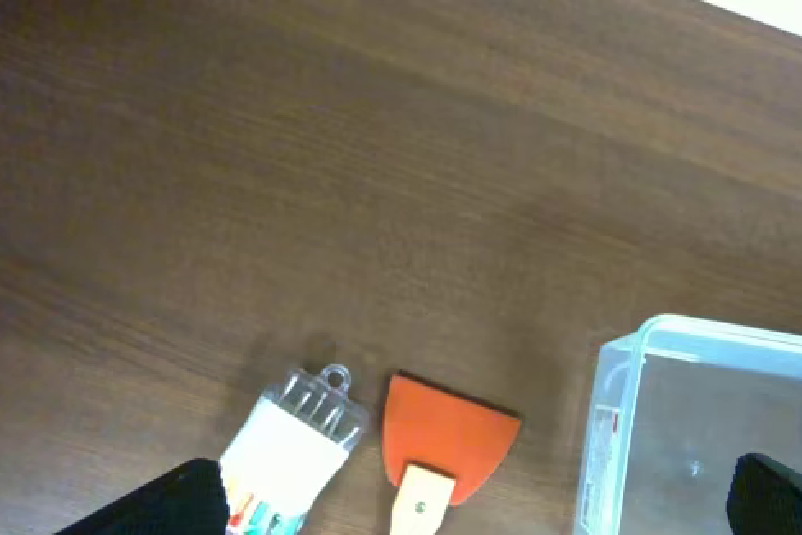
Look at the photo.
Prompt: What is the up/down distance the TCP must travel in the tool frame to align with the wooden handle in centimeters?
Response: down: 21.0 centimetres

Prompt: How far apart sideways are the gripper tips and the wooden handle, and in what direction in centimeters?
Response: left: 4.1 centimetres

